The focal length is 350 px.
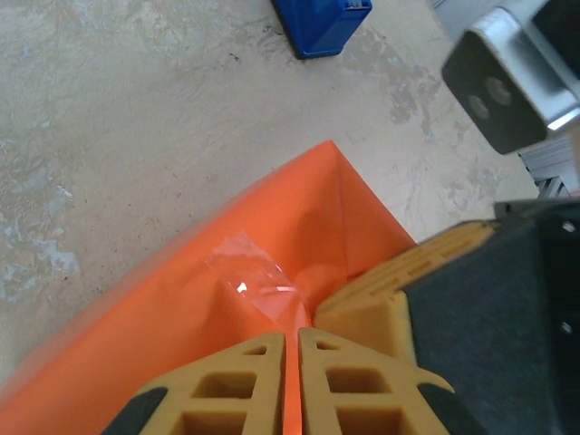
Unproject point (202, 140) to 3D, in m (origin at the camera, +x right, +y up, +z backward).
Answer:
(-0.067, 0.060, -0.282)

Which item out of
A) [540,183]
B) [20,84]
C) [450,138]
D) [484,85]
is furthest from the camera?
[540,183]

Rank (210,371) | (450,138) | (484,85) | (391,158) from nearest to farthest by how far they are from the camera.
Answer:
(210,371)
(484,85)
(391,158)
(450,138)

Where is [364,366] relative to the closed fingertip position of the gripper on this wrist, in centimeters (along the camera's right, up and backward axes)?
(1.5, 0.4, 2.3)

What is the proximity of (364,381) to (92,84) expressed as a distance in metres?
0.266

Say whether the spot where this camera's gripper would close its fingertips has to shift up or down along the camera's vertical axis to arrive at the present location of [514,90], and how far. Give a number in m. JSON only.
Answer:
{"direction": "up", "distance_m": 0.071}

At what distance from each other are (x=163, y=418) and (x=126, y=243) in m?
0.203

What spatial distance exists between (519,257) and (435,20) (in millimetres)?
541

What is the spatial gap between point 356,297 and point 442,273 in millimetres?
31

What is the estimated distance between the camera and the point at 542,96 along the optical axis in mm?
98

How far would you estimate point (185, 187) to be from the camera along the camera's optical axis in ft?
0.874

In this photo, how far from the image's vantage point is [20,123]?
0.726 ft

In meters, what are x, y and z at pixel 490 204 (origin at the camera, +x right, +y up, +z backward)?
(0.277, 0.015, -0.476)

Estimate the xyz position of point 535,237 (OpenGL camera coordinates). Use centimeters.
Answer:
(6.2, -0.6, -8.8)

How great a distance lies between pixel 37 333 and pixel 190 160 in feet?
0.489

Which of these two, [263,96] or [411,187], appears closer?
[263,96]

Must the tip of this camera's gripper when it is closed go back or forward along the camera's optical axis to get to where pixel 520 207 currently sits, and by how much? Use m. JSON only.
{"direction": "forward", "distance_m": 0.031}

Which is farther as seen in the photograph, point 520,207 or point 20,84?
point 20,84

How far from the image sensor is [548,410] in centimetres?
8.5

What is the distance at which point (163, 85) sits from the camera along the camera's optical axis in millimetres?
275

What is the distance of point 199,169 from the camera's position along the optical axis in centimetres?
27.6

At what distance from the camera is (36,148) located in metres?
0.223

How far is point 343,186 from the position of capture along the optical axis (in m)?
0.146

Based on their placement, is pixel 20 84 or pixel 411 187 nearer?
pixel 20 84

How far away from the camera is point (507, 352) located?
8.3 centimetres

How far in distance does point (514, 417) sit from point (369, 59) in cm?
40.4

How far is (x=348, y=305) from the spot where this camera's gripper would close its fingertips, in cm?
2.4
